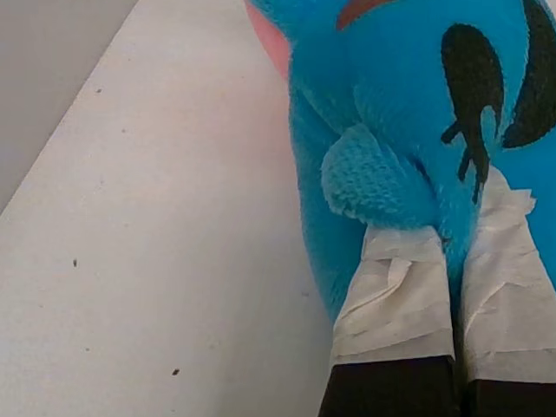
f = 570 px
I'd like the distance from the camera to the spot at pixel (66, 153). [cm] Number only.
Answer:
26.1
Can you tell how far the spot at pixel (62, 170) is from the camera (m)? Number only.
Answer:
0.255
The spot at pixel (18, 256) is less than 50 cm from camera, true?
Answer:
Yes.
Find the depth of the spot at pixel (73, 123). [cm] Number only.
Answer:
27.5
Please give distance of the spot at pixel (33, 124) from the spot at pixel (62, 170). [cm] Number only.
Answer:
2.3
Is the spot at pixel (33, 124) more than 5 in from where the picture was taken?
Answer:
Yes.
